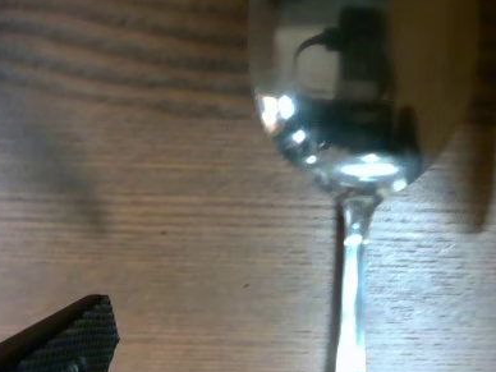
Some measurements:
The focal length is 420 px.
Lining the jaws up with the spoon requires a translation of 1.0 cm to the right and 6.7 cm up.
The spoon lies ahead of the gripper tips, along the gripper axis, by 0.5 cm.
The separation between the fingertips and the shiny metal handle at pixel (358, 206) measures 2.8 cm.
